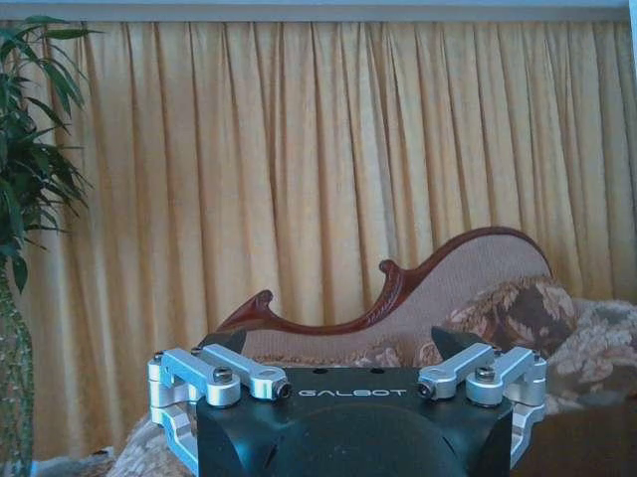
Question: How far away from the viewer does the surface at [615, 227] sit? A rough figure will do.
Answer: 255 cm

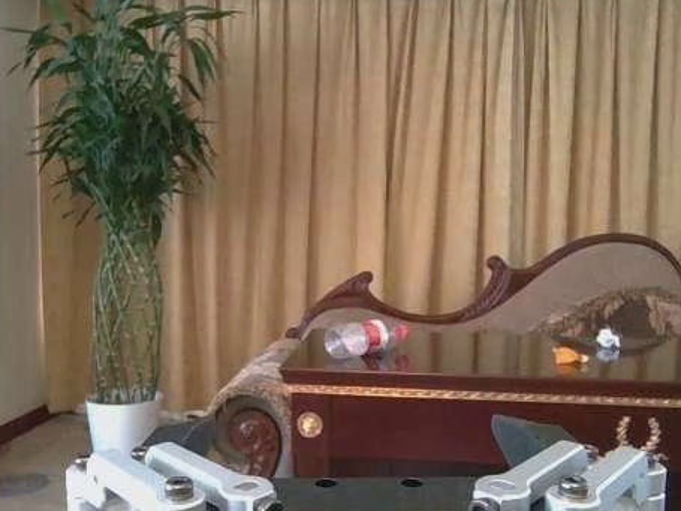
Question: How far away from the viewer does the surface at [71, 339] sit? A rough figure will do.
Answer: 320 cm

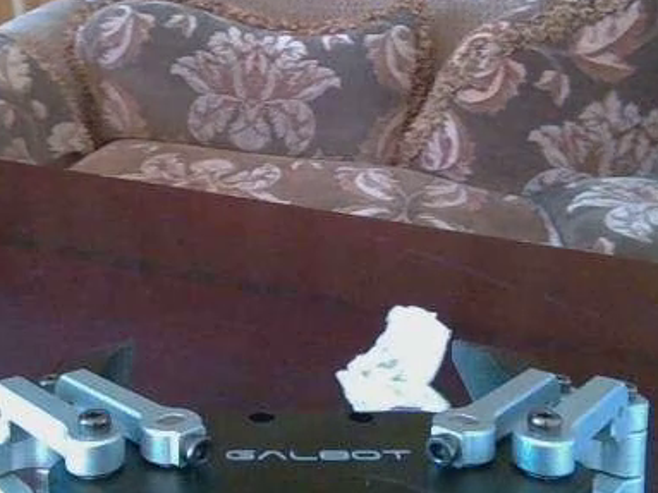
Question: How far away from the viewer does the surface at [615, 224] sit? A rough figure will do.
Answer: 97 cm

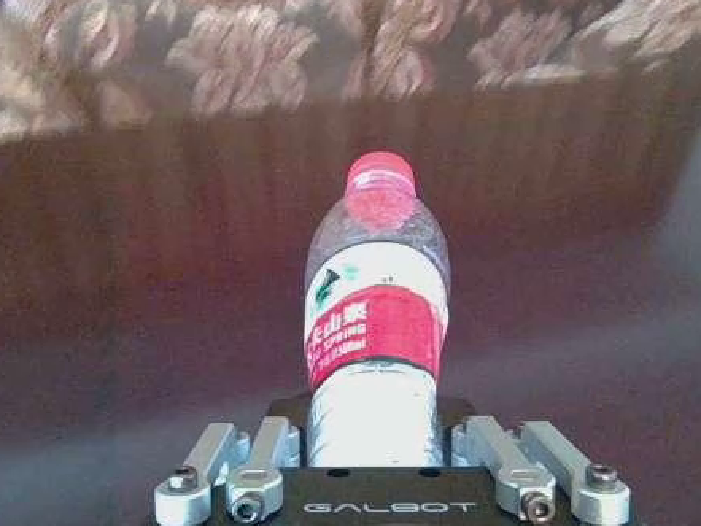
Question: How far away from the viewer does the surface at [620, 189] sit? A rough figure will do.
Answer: 39 cm

